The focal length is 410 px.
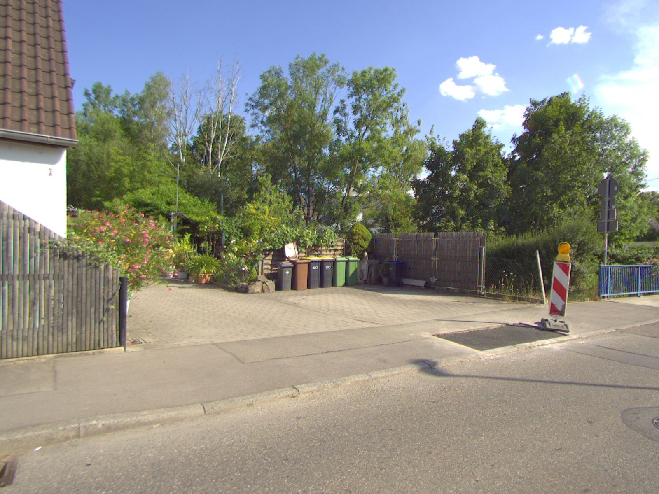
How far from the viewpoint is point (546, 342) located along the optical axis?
279 inches

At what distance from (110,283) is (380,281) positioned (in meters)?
11.8

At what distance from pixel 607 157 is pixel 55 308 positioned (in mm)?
28229

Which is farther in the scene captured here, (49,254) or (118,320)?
(118,320)

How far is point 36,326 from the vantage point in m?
4.85

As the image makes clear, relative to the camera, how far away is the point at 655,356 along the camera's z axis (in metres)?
6.28

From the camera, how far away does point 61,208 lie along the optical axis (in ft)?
21.4

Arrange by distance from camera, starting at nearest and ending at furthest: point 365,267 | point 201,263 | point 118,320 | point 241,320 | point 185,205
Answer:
1. point 118,320
2. point 241,320
3. point 201,263
4. point 365,267
5. point 185,205

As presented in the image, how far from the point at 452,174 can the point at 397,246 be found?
6875 mm

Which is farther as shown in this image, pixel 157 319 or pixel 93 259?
pixel 157 319

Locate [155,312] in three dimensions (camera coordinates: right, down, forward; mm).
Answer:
(-3932, 1430, 9136)

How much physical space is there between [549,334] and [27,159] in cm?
946

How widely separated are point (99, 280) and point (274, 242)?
9.14m

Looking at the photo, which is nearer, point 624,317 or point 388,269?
point 624,317

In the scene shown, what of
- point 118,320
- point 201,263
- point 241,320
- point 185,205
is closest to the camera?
point 118,320

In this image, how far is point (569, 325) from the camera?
824 cm

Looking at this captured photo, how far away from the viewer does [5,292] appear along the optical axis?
4.68m

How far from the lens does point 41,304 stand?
16.0 ft

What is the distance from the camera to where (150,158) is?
36.8 meters

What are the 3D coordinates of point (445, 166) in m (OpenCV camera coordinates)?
(6.19, -4.12, 21.80)

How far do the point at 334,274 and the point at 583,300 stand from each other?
7880 mm

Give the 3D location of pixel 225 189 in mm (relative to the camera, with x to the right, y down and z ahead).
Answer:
(-8662, -4591, 33839)

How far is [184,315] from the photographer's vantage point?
889 centimetres
